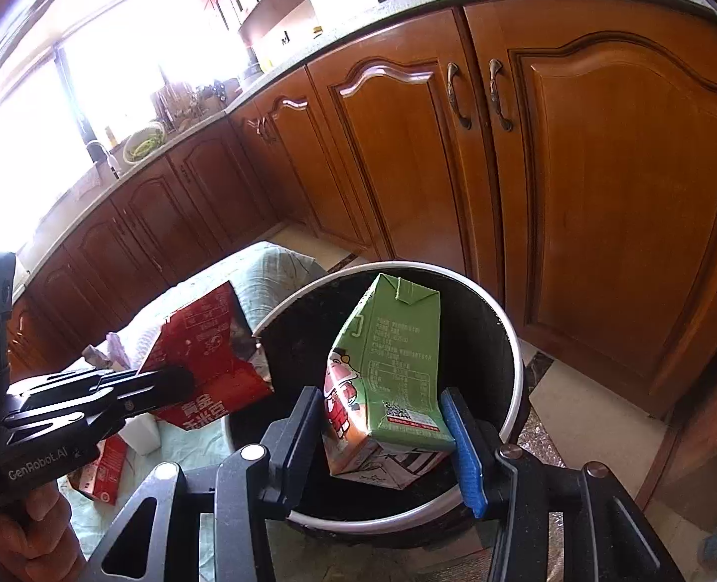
Which of the green drink carton located at (x=391, y=366) and the open bin located at (x=514, y=356) is at the front, depth-wise? Reply in plain English.
Answer: Comparing the green drink carton located at (x=391, y=366) and the open bin located at (x=514, y=356), the smaller distance from the camera belongs to the green drink carton.
Which of point (x=286, y=263) and point (x=379, y=330) is at the front, depth-wise? Reply in plain English.
Answer: Comparing point (x=286, y=263) and point (x=379, y=330), the smaller distance from the camera belongs to point (x=379, y=330).
Which of point (x=373, y=409) and point (x=239, y=217) is at the front, depth-wise? Reply in plain English.
Answer: Comparing point (x=373, y=409) and point (x=239, y=217), the smaller distance from the camera belongs to point (x=373, y=409).
Which of point (x=589, y=234) and point (x=360, y=386) is at the front, depth-wise? Reply in plain English.
Answer: Comparing point (x=589, y=234) and point (x=360, y=386), the smaller distance from the camera belongs to point (x=360, y=386).
